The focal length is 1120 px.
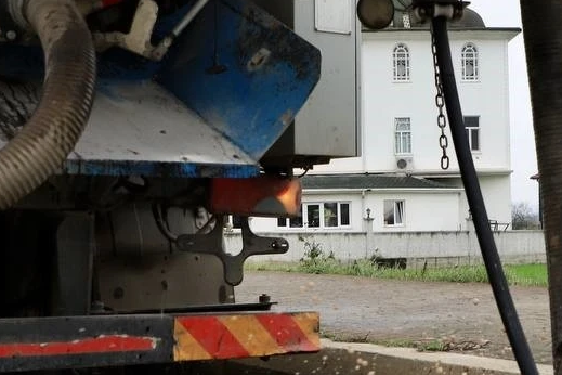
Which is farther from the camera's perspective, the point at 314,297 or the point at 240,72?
the point at 314,297

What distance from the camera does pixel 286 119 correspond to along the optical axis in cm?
415

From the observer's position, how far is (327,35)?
443cm

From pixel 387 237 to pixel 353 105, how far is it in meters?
21.7

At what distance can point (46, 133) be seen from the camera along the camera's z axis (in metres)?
2.92

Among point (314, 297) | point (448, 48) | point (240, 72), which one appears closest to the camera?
point (448, 48)

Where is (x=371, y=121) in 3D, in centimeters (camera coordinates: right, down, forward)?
(306, -220, 3755)

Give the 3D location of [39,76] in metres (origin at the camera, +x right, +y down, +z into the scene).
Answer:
(-0.80, -0.37, 3.90)

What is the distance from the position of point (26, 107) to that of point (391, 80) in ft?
116

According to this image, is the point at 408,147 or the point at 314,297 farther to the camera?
the point at 408,147

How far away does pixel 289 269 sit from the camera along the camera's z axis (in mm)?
14206

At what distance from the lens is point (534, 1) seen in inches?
127

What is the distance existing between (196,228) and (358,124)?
2.54 feet

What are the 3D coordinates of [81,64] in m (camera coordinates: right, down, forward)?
(-0.52, -0.32, 3.04)

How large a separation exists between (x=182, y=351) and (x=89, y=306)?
1.70 feet

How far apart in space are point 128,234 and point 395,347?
1.42 metres

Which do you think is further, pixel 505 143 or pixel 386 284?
pixel 505 143

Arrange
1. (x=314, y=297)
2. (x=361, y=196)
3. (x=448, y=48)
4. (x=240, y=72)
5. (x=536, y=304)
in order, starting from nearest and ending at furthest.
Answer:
(x=448, y=48) < (x=240, y=72) < (x=536, y=304) < (x=314, y=297) < (x=361, y=196)

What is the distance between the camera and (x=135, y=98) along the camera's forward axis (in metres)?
4.06

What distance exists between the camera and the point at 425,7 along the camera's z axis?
10.4ft

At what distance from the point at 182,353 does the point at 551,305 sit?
1.24 meters

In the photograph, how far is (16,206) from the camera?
12.8ft

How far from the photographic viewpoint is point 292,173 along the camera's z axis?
454 centimetres
